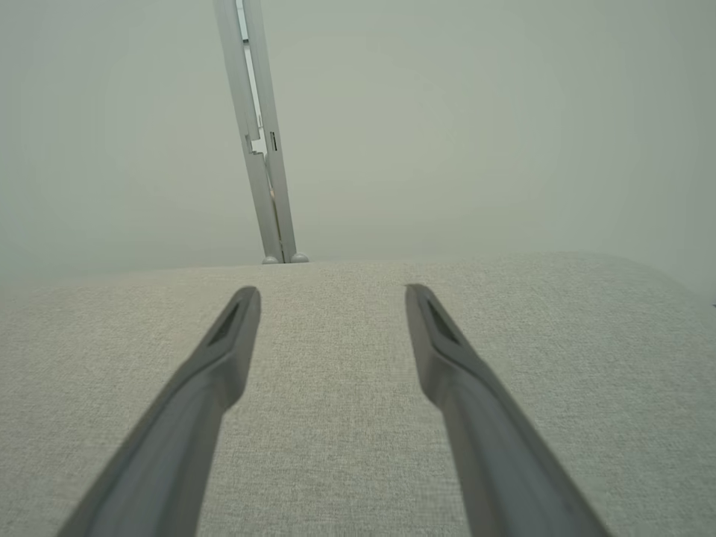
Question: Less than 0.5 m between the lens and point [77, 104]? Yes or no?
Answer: No

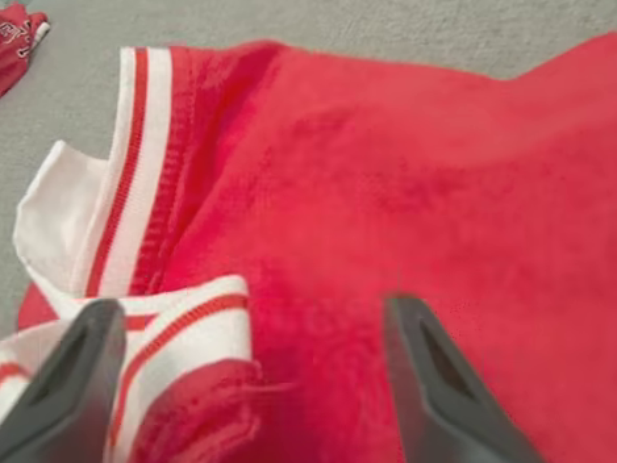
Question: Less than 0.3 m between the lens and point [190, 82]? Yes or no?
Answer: Yes

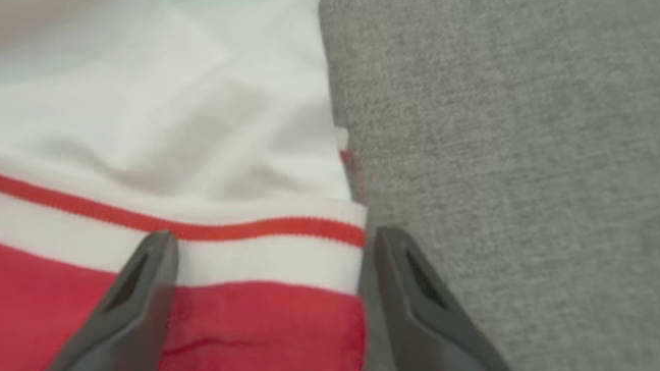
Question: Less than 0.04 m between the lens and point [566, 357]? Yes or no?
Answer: No

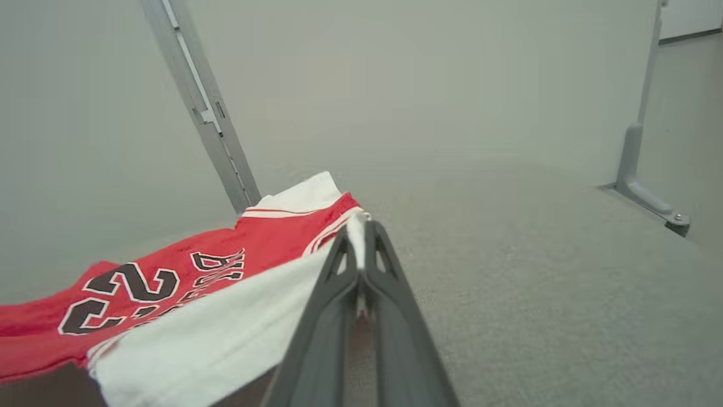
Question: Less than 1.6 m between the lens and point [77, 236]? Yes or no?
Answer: Yes

